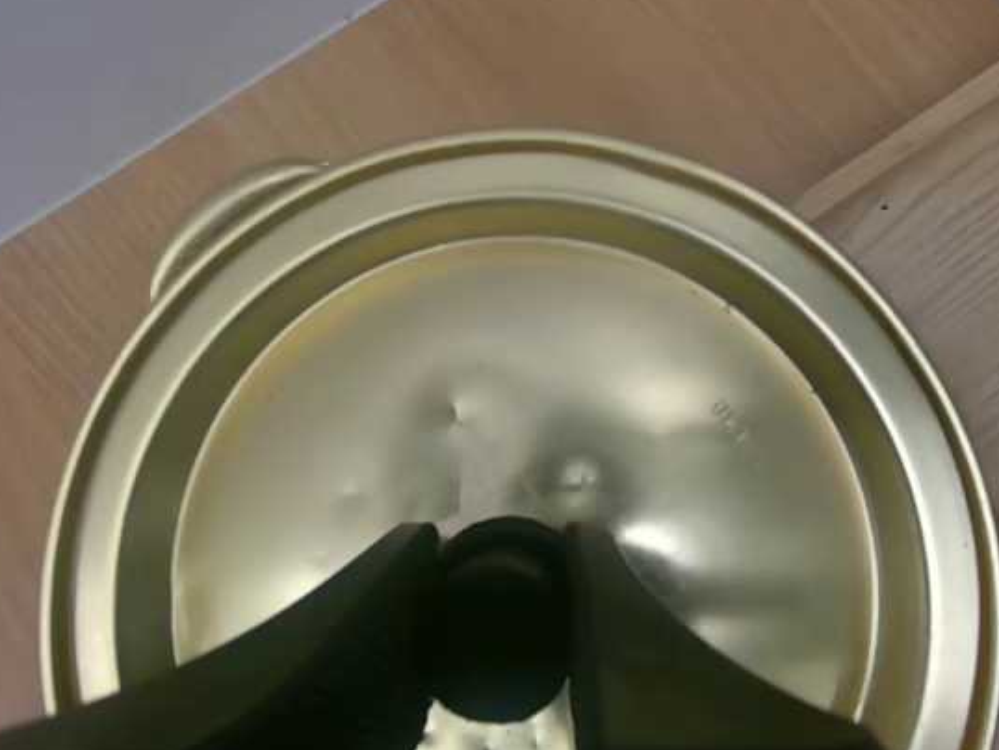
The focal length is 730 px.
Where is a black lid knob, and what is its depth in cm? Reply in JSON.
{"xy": [502, 609], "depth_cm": 10.8}
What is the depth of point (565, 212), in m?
0.141
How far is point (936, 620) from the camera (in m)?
0.132
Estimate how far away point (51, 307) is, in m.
0.234
